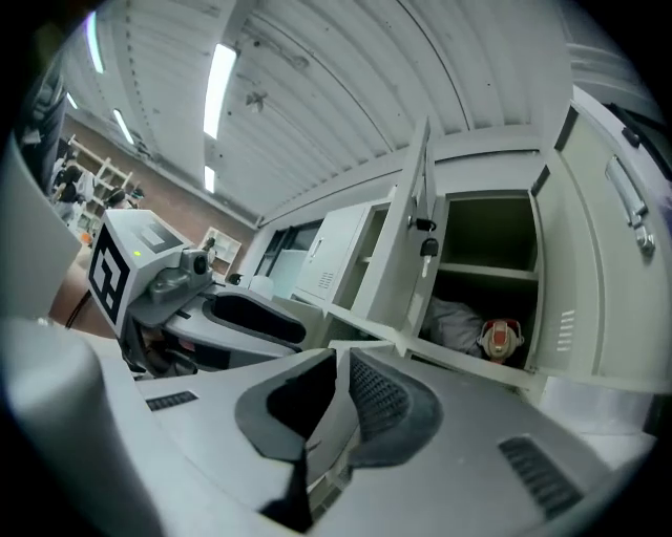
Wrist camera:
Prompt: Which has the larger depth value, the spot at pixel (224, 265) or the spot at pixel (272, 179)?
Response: spot at pixel (224, 265)

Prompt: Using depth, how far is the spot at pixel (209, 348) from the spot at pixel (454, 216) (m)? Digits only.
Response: 0.625

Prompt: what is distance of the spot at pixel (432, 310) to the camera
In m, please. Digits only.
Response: 0.368

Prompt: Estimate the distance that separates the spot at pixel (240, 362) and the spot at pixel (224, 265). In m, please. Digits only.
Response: 5.299

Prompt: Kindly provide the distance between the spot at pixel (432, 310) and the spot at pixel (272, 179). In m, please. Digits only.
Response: 3.100

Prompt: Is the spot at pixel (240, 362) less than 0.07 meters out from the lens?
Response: no

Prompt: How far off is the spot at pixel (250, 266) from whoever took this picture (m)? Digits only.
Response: 3.875

